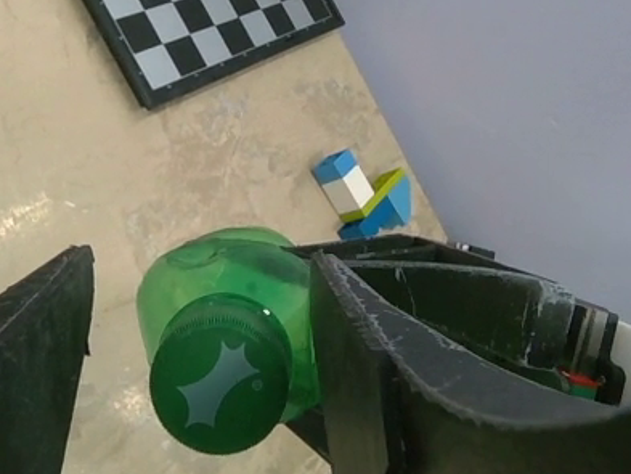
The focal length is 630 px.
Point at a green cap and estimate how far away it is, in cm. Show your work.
Pixel: (219, 371)
Edges: (197, 448), (246, 300)
Size in pixels = √((246 − 197)² + (448 − 300)²) = 156 px
True size ≈ 3.2 cm
Depth = focal length × true size / size in pixels = 630 × 3.2 / 156 = 12.9 cm
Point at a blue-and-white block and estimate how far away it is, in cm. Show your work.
Pixel: (341, 175)
Edges: (328, 156), (360, 208)
Size in pixels = √((360 − 328)² + (208 − 156)²) = 61 px
True size ≈ 6.3 cm
Depth = focal length × true size / size in pixels = 630 × 6.3 / 61 = 65.1 cm
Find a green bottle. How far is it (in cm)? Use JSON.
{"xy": [222, 302], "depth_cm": 14.0}
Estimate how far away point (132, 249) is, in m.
0.52
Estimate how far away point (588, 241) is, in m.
0.68
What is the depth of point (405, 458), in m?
0.07
